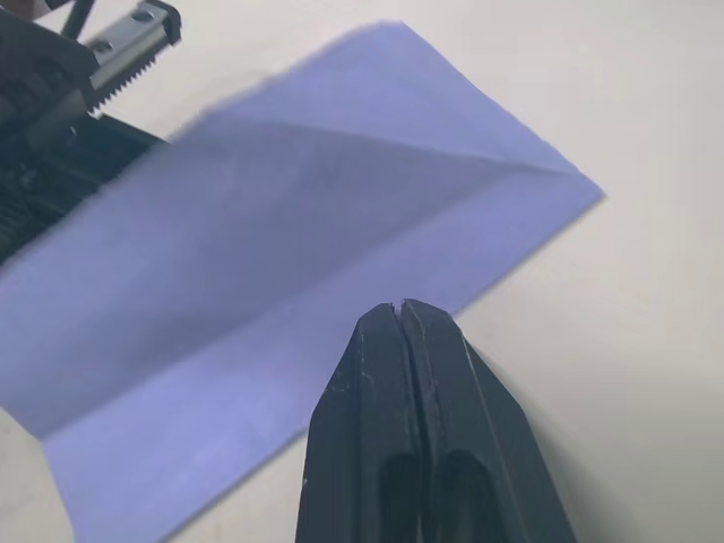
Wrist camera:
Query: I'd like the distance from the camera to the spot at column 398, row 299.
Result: I'd say 10.2 cm.
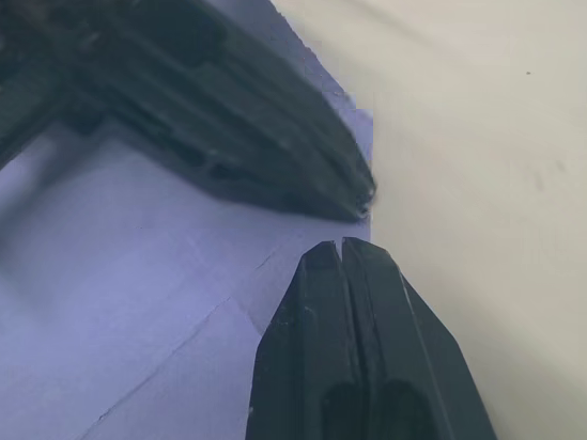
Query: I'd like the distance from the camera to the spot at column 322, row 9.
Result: I'd say 15.8 cm.
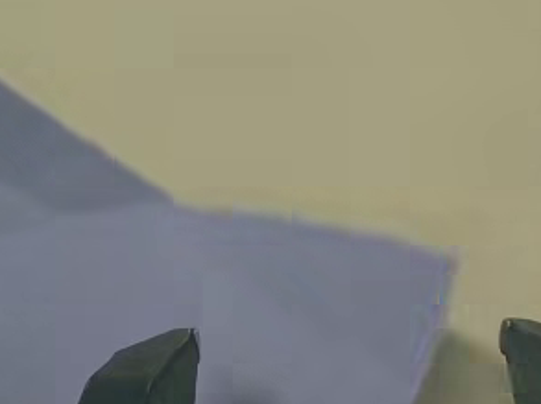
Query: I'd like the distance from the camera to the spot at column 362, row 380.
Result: I'd say 11.1 cm.
